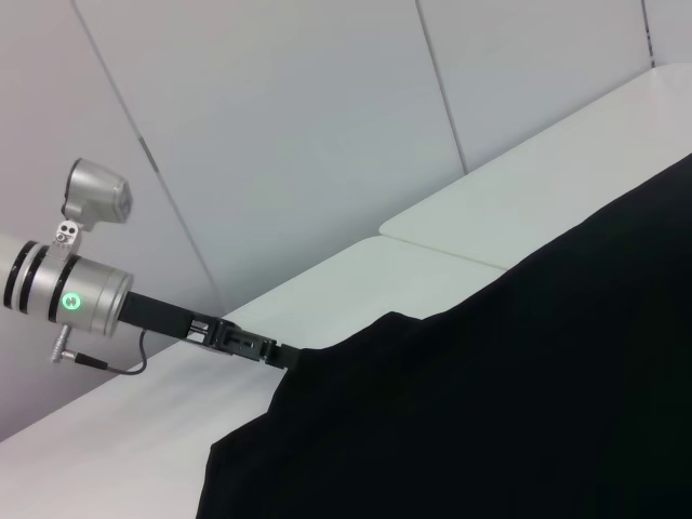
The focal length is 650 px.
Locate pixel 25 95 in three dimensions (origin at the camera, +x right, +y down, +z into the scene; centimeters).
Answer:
(-34.1, -17.4, 69.1)

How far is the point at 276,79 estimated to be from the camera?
2.617ft

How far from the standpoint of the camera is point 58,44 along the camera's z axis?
691 mm

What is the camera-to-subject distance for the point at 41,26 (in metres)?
0.680

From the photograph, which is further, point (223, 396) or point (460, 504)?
point (223, 396)

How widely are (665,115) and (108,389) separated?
2.490 feet

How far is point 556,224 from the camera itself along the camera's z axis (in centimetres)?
69.5

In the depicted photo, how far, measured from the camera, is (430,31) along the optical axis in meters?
0.868

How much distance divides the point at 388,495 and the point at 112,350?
49.5 centimetres

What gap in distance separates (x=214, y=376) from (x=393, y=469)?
0.916 ft

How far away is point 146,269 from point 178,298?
5.6 centimetres

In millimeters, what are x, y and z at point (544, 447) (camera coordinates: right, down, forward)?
(120, 116, 412)

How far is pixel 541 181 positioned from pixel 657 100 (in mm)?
245

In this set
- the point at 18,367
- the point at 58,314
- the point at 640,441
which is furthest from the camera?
the point at 18,367

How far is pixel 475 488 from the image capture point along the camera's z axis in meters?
0.402

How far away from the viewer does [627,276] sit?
547 millimetres

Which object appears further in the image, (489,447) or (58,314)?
(58,314)

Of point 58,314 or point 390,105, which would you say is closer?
point 58,314

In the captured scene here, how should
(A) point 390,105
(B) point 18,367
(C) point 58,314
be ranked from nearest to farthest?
(C) point 58,314, (B) point 18,367, (A) point 390,105

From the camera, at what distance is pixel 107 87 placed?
722mm

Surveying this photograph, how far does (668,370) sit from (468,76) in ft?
1.903

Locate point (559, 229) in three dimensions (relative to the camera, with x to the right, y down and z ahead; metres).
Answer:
(0.213, -0.033, 0.679)

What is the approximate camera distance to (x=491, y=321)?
0.557 meters
